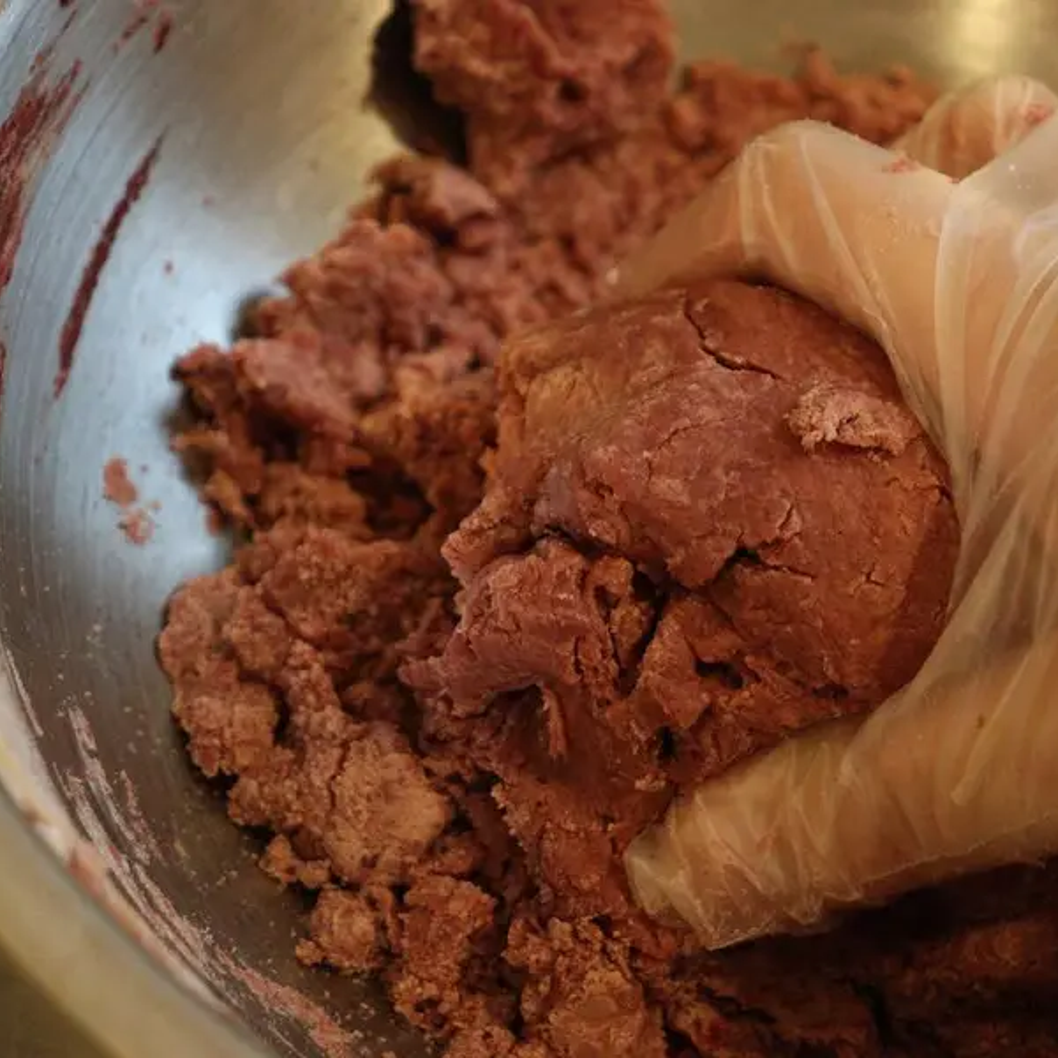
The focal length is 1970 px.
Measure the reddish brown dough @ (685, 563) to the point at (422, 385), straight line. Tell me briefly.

Roughly 8.4 cm.

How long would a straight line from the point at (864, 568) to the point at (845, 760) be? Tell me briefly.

Just about 2.7 cm.

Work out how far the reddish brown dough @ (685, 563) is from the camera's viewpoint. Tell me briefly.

Maybe 27.3 cm.

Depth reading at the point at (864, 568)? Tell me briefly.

27.1 cm or so.

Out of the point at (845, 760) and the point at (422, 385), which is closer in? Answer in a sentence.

Pretty sure it's the point at (845, 760).

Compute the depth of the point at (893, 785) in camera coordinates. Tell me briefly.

Maybe 27.1 cm.

